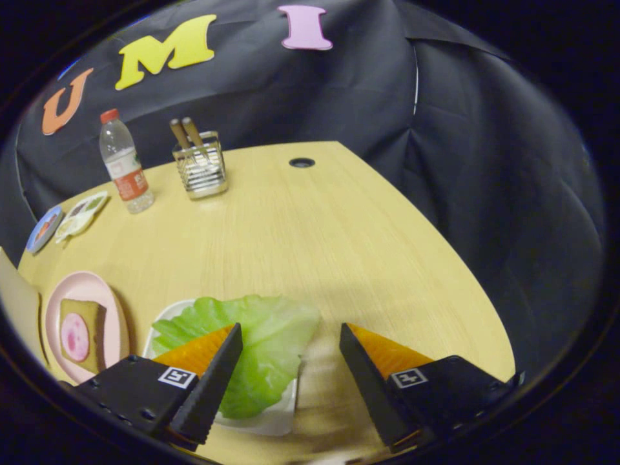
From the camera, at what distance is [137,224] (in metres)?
0.27

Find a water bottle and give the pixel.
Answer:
(124, 164)

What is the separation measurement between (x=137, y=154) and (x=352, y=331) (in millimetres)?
797

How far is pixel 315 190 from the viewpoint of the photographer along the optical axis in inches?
13.88

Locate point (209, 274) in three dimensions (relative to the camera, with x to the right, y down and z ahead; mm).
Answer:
(-113, 55, 211)

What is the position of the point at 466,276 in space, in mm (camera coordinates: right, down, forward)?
(208, 63, 209)

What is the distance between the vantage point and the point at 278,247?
249 mm

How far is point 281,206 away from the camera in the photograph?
31.2 centimetres

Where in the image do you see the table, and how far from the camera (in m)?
(332,245), 0.254 m

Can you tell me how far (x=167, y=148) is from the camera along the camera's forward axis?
1.683ft

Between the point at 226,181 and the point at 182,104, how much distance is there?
443mm

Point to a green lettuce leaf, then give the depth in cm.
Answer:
[261, 342], 14.0 cm

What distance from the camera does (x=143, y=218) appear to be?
0.915ft

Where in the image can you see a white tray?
[268,421]

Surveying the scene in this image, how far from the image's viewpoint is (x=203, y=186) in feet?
1.02

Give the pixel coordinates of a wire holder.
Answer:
(199,169)

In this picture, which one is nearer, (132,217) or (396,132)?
(132,217)

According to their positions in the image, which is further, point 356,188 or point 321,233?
point 356,188

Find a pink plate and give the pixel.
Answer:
(88, 287)

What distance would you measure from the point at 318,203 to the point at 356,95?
0.57 metres

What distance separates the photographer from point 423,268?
8.81 inches

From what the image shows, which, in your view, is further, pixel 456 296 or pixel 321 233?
pixel 321 233

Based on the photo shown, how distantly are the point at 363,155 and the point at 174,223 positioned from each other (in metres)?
0.71
